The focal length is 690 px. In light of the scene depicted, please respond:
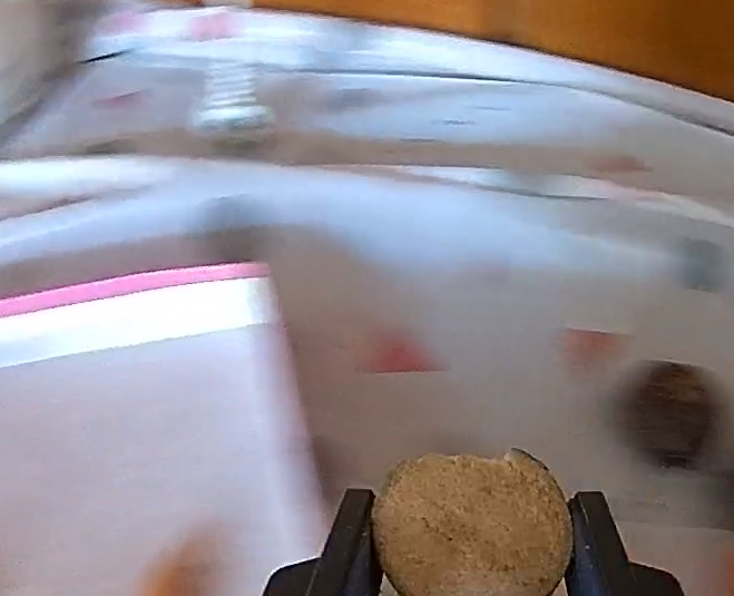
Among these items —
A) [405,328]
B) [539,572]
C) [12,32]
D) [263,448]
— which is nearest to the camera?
[539,572]

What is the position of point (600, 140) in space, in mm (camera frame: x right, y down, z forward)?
(132, -92, 370)

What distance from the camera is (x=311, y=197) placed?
29.3 cm

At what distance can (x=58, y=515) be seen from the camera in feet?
0.68

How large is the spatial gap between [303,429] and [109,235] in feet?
0.40

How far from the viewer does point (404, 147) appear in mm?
358

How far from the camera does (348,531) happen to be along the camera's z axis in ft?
0.33

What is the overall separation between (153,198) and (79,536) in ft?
0.47

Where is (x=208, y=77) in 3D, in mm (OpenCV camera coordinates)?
(-102, -137, 407)

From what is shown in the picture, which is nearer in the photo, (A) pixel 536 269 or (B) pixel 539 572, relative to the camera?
(B) pixel 539 572

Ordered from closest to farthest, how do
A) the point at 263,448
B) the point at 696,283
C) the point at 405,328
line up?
1. the point at 263,448
2. the point at 405,328
3. the point at 696,283

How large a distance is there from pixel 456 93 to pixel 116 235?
210 mm

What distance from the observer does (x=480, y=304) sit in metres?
0.29

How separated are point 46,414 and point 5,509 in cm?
4.0

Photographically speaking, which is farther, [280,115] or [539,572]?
[280,115]

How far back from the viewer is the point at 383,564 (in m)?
0.10

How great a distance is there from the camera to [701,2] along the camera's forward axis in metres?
0.35

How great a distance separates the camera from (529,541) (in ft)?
0.32

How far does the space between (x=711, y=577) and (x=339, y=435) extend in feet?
0.47

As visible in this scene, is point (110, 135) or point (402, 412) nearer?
point (402, 412)

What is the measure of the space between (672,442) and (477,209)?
0.13 meters

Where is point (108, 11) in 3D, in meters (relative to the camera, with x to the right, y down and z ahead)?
(-0.182, -0.194, 0.417)

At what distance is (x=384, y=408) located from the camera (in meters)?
0.25
